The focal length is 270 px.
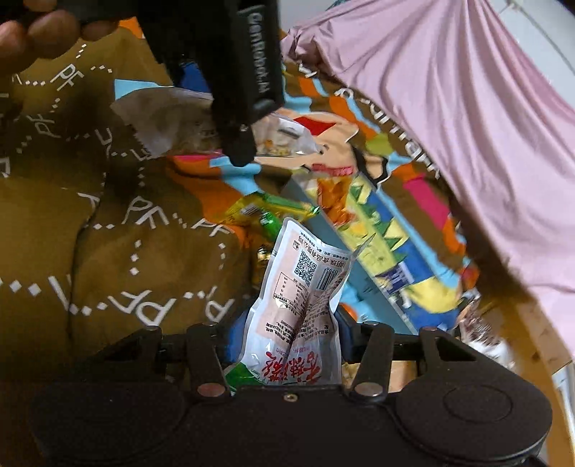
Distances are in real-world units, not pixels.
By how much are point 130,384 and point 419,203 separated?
667 millimetres

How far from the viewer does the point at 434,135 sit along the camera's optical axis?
26.66 inches

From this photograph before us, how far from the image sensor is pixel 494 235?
610mm

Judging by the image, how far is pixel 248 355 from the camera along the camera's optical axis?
0.377 feet

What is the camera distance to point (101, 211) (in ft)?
0.459

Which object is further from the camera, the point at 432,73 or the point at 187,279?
the point at 432,73

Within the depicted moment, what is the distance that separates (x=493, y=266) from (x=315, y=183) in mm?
803

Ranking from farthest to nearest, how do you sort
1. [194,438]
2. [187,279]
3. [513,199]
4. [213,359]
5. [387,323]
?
[513,199], [387,323], [187,279], [213,359], [194,438]

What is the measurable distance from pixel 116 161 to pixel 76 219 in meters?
0.084

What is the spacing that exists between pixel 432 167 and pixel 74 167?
2.537 feet

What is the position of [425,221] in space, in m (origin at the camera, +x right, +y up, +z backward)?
(0.322, 0.062, -0.589)

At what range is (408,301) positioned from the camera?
1.402 feet

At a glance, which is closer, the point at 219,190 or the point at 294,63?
the point at 219,190

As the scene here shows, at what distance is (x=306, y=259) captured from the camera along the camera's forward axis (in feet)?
0.520

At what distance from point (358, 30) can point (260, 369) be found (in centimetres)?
105.7

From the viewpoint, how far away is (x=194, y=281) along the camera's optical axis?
0.167 m

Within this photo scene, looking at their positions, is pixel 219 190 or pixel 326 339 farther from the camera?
pixel 219 190

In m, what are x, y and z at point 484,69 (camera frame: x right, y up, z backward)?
(0.666, 0.613, -0.586)

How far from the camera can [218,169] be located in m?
0.271

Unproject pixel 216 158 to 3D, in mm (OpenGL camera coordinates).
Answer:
(-83, 99, -280)

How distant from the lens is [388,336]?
3.33 inches

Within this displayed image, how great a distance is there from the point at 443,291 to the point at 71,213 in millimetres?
592

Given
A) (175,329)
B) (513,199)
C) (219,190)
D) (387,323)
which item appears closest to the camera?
(175,329)
